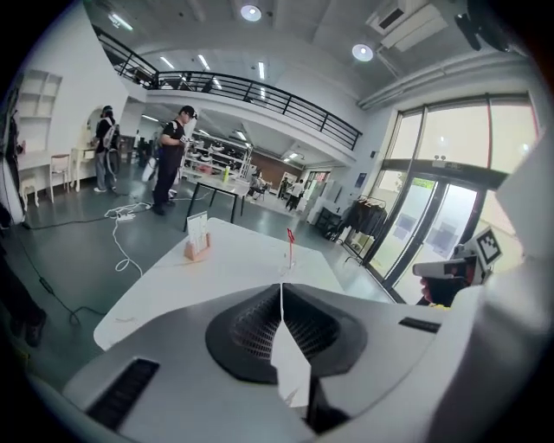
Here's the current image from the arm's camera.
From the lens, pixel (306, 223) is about 4.4 m away.
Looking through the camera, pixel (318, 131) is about 3.4 m away.
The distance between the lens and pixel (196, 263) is 0.4 m.
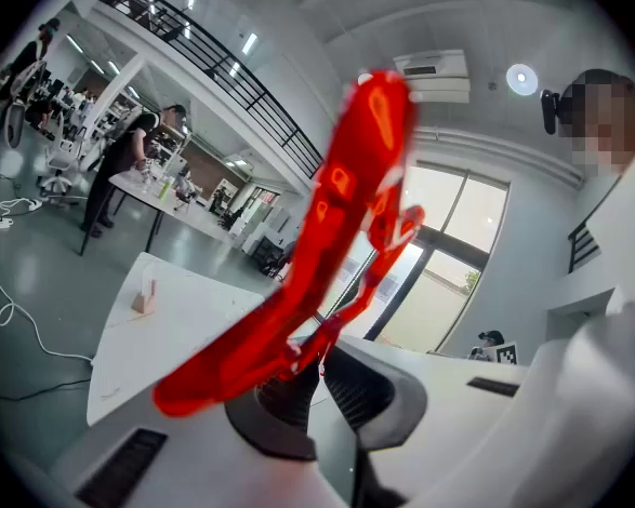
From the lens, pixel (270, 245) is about 4.3 m away.
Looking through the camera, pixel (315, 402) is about 0.5 m away.
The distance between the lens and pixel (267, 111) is 3.3 m.
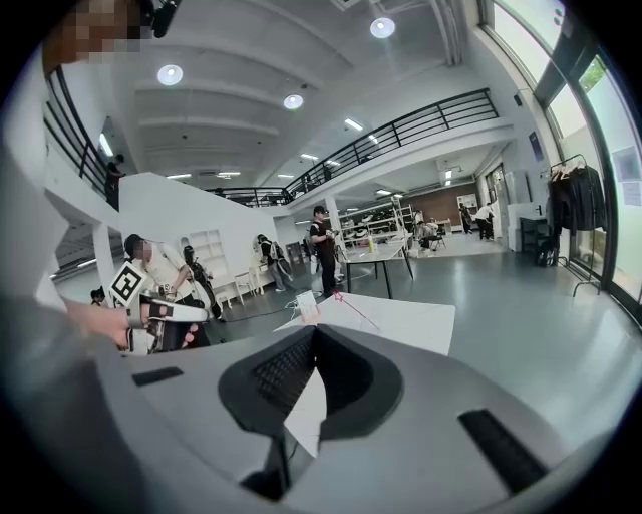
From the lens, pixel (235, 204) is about 3.8 m away.
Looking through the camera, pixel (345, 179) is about 4.3 m away.
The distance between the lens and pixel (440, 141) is 2.3 m.
